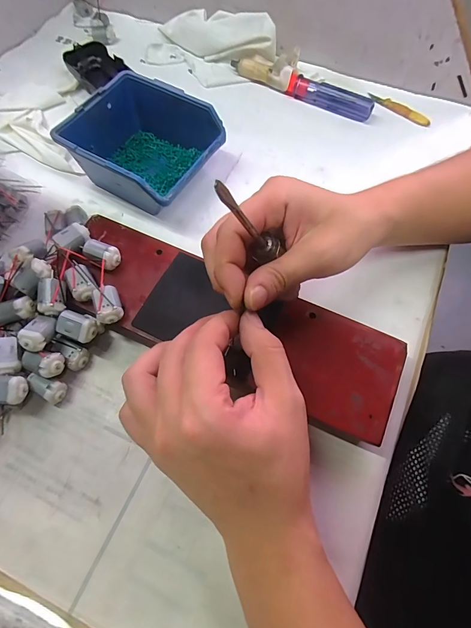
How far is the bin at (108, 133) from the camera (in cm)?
34.0
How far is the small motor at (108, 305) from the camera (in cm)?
26.8
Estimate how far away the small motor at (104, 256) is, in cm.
28.5
